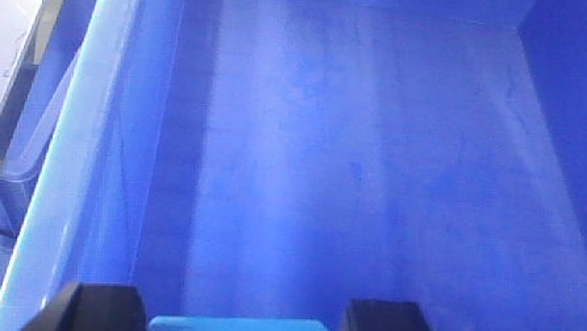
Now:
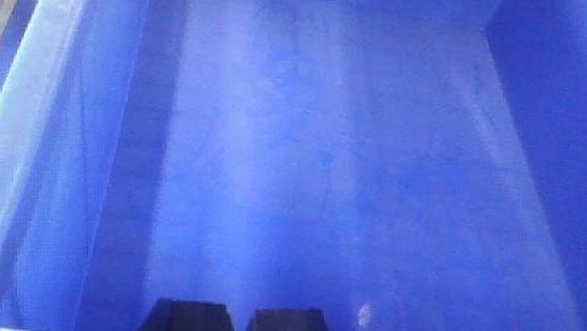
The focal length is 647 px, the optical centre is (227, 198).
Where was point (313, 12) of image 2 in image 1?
[344, 18]
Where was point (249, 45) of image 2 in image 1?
[280, 56]
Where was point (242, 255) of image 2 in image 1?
[276, 269]
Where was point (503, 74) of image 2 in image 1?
[537, 75]
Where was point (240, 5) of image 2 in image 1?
[271, 15]
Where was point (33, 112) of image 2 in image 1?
[78, 169]
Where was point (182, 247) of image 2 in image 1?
[218, 263]
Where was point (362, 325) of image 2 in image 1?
out of view
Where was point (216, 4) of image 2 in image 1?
[248, 15]
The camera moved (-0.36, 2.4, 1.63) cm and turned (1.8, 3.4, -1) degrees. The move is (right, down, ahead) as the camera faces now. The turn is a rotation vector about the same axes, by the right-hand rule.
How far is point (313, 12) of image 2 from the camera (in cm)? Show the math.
Match in image 1: (344, 18)
Lens distortion: small
Corrected for the turn = (344, 18) rotated by (-1.8, -3.4, 1) degrees = (307, 43)
Parallax in y = 43 − 12 = 31 px
Pixels from centre = 43 − 198 = -155 px
Depth = (focal length × move down − pixels from centre × move ahead) / parallax = (647 × 2.4 − (-155) × 1.63) / 31 = (1552.8 − (-252.65)) / 31 = 1805.45 / 31 = 58.2 cm
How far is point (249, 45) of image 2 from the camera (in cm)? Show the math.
Match in image 1: (280, 56)
Lens distortion: small
Corrected for the turn = (280, 56) rotated by (-1.8, -3.4, 1) degrees = (244, 78)
Parallax in y = 78 − 45 = 33 px
Pixels from centre = 78 − 198 = -120 px
Depth = (focal length × move down − pixels from centre × move ahead) / parallax = (647 × 2.4 − (-120) × 1.63) / 33 = (1552.8 − (-195.6)) / 33 = 1748.4 / 33 = 53.0 cm
